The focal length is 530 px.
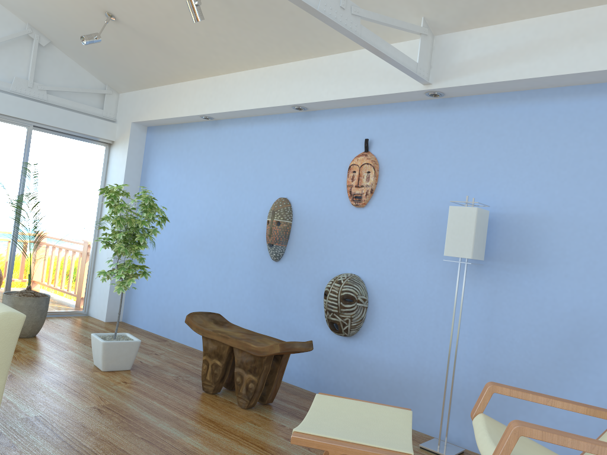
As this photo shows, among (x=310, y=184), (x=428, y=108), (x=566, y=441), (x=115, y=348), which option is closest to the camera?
(x=566, y=441)

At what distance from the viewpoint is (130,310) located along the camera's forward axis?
18.9ft

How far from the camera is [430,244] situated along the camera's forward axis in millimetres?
3482

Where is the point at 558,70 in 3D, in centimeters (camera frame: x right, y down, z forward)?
(139, -85, 287)

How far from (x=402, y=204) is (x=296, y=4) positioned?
165 centimetres

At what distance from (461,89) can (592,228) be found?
3.73 feet

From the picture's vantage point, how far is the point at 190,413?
3.22 meters

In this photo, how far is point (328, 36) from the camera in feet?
12.4

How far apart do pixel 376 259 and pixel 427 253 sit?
1.32ft

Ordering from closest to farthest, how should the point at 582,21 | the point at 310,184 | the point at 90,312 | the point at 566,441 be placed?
the point at 566,441 → the point at 582,21 → the point at 310,184 → the point at 90,312

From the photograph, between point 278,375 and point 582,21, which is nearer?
point 582,21

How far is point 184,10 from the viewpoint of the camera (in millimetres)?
4115

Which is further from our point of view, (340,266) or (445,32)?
(340,266)

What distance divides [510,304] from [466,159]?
0.95 meters

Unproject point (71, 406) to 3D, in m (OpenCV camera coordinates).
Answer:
(-1.37, 1.06, 3.10)

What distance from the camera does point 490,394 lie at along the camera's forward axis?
7.62ft

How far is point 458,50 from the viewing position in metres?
3.27

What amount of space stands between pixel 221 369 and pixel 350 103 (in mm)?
2134

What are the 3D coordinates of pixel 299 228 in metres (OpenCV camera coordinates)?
(-0.03, 0.01, 4.26)

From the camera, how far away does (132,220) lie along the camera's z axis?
3918mm

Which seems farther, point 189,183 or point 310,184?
point 189,183

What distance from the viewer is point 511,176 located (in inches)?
125

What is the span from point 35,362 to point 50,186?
2.33 meters
